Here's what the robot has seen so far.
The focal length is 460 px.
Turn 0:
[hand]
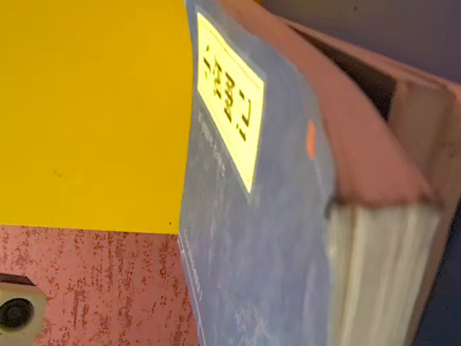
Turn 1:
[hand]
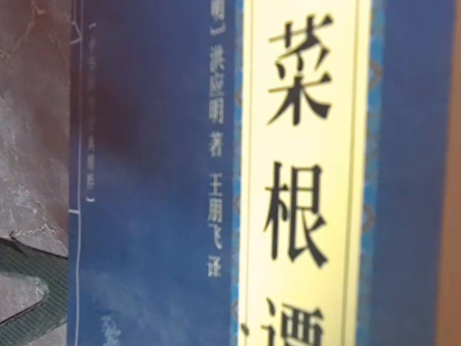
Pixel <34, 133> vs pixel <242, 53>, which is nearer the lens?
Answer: pixel <242, 53>
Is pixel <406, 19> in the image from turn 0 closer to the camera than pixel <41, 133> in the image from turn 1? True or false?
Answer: true
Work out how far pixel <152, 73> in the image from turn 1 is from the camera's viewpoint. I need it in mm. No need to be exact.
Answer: 120
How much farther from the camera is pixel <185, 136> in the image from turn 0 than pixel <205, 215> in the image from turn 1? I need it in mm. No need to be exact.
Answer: 173
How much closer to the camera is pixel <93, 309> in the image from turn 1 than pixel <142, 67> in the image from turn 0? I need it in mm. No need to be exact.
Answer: 112
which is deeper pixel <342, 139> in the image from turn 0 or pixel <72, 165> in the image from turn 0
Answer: pixel <72, 165> in the image from turn 0
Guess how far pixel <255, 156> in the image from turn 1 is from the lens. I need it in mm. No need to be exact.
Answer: 88
